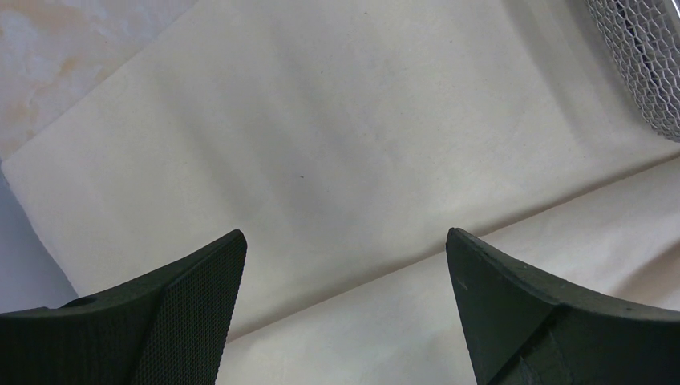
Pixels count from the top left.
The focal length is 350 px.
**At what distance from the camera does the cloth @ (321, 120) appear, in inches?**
About 9.4 inches.

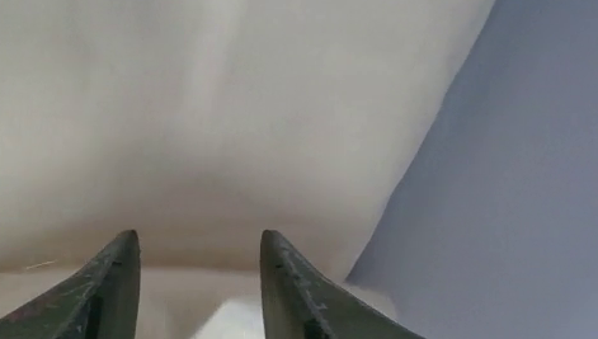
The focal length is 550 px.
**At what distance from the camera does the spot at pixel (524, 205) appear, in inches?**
About 10.7 inches.

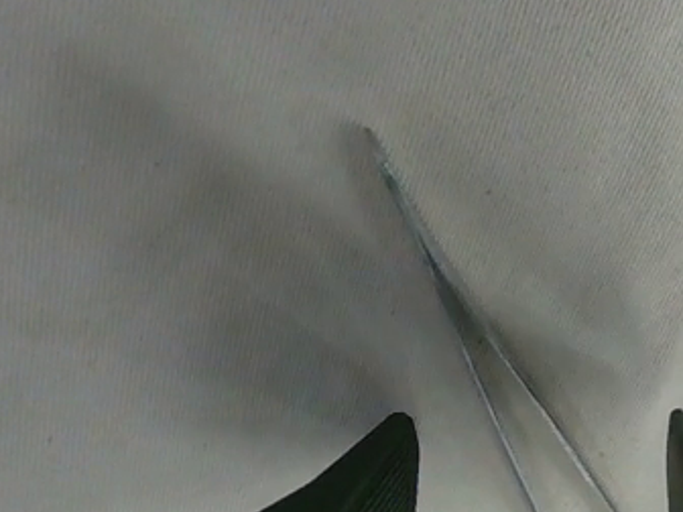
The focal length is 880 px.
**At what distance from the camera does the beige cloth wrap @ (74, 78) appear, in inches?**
About 4.6 inches.

